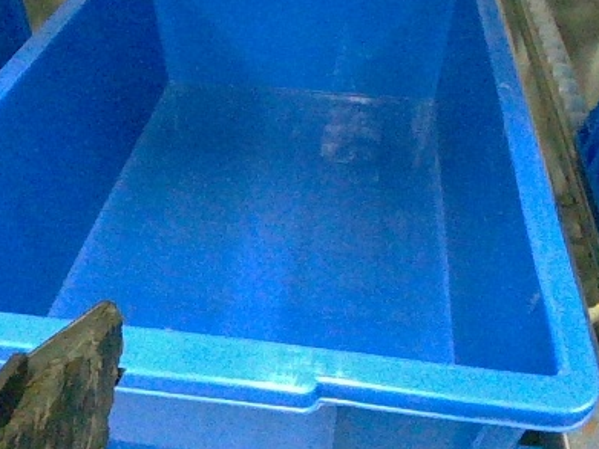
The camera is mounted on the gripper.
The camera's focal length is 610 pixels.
What's the z-distance of the point at (218, 150) from the camera, in meters? Digits only. 0.639
does the point at (209, 322) sit further than 0.9 meters away from the lens No
Is the distance from the camera to the point at (520, 154) greater than the distance to the point at (282, 187)? No
Please estimate how far the point at (209, 322) lies from the point at (218, 150). (Unit: meters) Digits only. 0.223
The point at (520, 154) is how far from the point at (0, 86), in meters? Digits only. 0.338
farther from camera: the point at (0, 86) or the point at (213, 146)? point at (213, 146)
In the actual world, the point at (282, 187) is how far from the point at (457, 258), in meters? Digits only. 0.187
At what distance from the camera does the point at (457, 258) appear, in meters? Digits only. 0.493
